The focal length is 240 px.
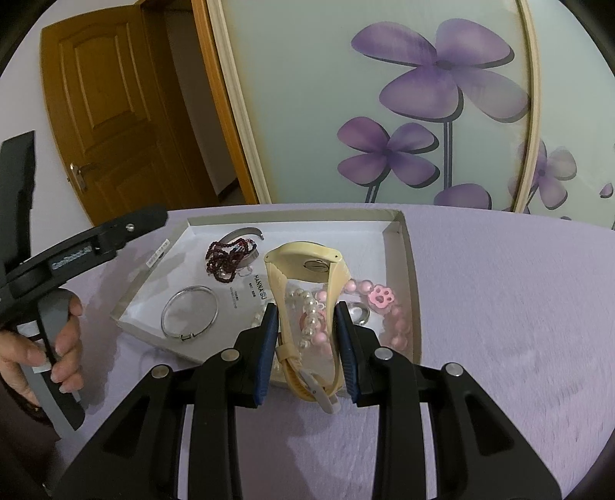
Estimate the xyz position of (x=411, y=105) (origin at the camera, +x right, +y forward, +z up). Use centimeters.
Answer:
(25.6, 45.9, 35.0)

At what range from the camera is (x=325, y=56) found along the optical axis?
428 mm

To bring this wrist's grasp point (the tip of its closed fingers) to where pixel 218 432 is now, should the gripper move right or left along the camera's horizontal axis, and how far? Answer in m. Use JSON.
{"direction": "left", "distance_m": 0.023}

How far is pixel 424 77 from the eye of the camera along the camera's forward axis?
39.6 cm

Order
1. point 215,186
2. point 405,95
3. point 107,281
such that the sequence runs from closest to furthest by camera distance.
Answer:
point 107,281, point 405,95, point 215,186

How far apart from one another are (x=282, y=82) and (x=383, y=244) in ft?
1.69

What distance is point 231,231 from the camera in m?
0.31

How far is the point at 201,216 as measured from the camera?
0.32 metres

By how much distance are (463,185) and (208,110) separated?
2107mm

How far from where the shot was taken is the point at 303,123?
1.862 ft

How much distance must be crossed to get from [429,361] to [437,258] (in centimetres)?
11.3

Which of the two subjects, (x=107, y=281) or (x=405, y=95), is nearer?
(x=107, y=281)

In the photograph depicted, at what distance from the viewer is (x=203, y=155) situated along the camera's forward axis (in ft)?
5.85

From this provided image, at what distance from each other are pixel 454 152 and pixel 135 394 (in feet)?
2.29

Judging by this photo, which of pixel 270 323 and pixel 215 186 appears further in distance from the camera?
pixel 215 186

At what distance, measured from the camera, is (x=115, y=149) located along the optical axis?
93.5 centimetres

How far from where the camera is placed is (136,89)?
3.068ft

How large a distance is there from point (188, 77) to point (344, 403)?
2229 mm

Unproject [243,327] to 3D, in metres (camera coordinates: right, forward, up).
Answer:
(-0.056, 0.196, -0.068)

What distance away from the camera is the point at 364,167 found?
611 mm

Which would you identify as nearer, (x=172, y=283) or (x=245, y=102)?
(x=172, y=283)

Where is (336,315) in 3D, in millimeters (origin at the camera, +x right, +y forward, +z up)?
(14, 111, -32)

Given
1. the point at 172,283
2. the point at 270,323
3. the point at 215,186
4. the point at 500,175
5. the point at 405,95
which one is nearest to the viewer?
the point at 270,323

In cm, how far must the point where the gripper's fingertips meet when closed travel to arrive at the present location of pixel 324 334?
4.7

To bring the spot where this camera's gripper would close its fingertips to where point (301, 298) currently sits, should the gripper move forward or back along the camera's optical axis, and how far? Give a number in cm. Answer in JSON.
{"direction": "forward", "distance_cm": 6.6}

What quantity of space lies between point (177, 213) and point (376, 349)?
1.480ft

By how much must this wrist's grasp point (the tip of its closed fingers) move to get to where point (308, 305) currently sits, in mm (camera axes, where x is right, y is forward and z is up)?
(0, 56, -8)
